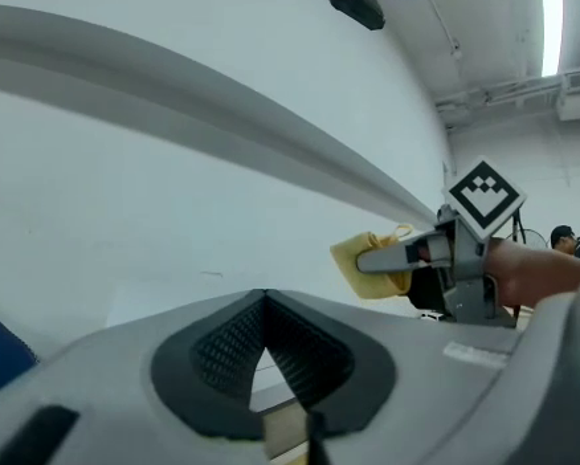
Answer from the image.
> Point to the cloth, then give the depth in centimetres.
<350, 257>, 26.7 centimetres
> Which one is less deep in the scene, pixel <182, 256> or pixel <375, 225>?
pixel <182, 256>
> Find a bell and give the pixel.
no bell visible
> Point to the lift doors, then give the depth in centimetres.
lift doors not visible
